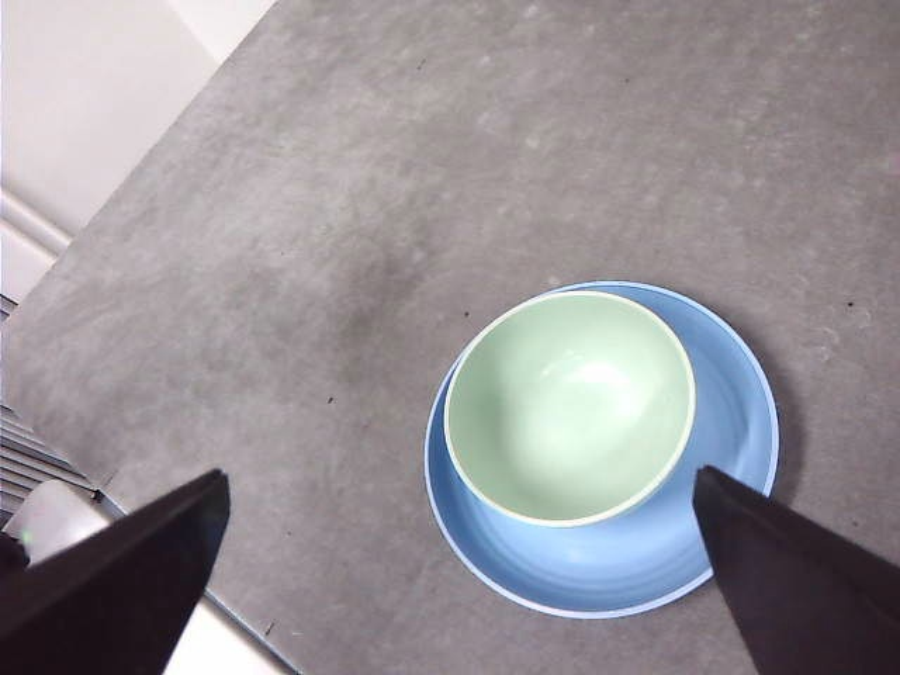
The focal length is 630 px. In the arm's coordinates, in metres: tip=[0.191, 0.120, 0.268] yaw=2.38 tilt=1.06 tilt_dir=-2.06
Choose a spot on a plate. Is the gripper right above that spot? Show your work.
Plate: at (623, 566)
Going straight down, the gripper lands: below the image
Error right in the image ≈ -0.017 m
Error up in the image ≈ 0.051 m
Image right, in the arm's axes = (cos(yaw), sin(yaw)) = (cos(2.38), sin(2.38)) = (-0.724, 0.690)
Image up, in the arm's axes = (-sin(yaw), cos(yaw)) = (-0.690, -0.724)
Move = error right · image right + error up · image up = -0.017 · (-0.724, 0.690) + 0.051 · (-0.690, -0.724) = (-0.023, -0.049) m
Goal = tip + move = (0.191, 0.120) + (-0.023, -0.049) = (0.168, 0.071) m
Length of the move = √((-0.023)² + (-0.049)²) = 0.054 m
Lined up (within 0.02 m)? 0.054 ≥ 0.02, so no
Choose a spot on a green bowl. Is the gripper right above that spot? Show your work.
Green bowl: at (570, 408)
Going straight down, the gripper lands: below the image
Error right in the image ≈ -0.034 m
Error up in the image ≈ 0.147 m
Image right, in the arm's axes = (cos(yaw), sin(yaw)) = (cos(2.38), sin(2.38)) = (-0.724, 0.690)
Image up, in the arm's axes = (-sin(yaw), cos(yaw)) = (-0.690, -0.724)
Move = error right · image right + error up · image up = -0.034 · (-0.724, 0.690) + 0.147 · (-0.690, -0.724) = (-0.077, -0.130) m
Goal = tip + move = (0.191, 0.120) + (-0.077, -0.130) = (0.114, -0.010) m
Length of the move = √((-0.077)² + (-0.130)²) = 0.151 m
Lined up (within 0.02 m)? 0.151 ≥ 0.02, so no
